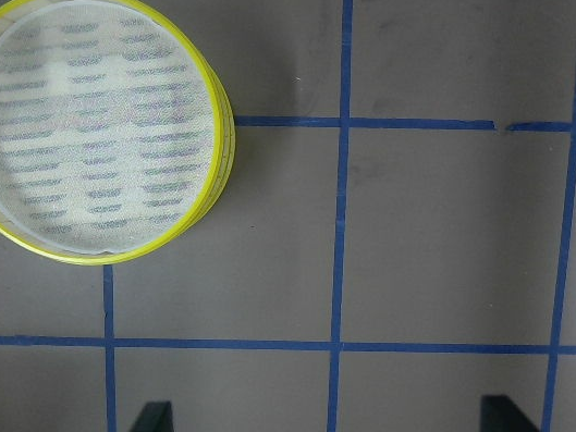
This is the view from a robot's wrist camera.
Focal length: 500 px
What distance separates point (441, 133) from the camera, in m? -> 0.512 m.
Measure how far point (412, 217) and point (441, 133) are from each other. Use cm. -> 9.0 cm or so.
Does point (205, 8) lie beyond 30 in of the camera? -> no
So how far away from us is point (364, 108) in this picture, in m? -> Estimated at 0.509 m.
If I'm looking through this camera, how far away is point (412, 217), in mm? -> The depth is 523 mm.
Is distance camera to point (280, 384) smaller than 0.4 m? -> no
